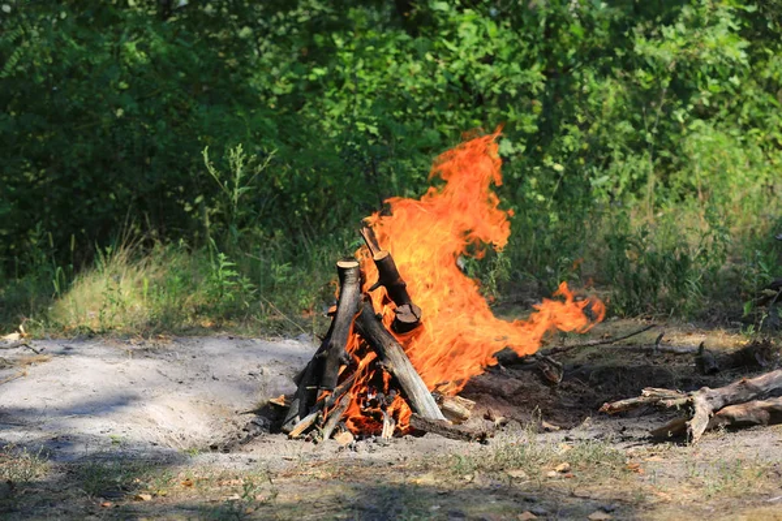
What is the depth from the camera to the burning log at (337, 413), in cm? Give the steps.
Edge pixels: (350, 393), (321, 440)
True span parallel to the image plane: about 29.8 cm
Span in pixels = sqrt((350 - 321)^2 + (440 - 393)^2) = 55 px
Focal length: about 2110 px
Depth = focal length * true span / span in pixels = 2110 * 29.8 / 55 = 1143.2 cm
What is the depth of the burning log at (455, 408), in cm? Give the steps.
Edge pixels: (435, 397), (473, 410)
True span parallel to the image plane: about 22.8 cm
Span in pixels = sqrt((473 - 435)^2 + (410 - 397)^2) = 40 px
Depth = focal length * true span / span in pixels = 2110 * 22.8 / 40 = 1202.7 cm
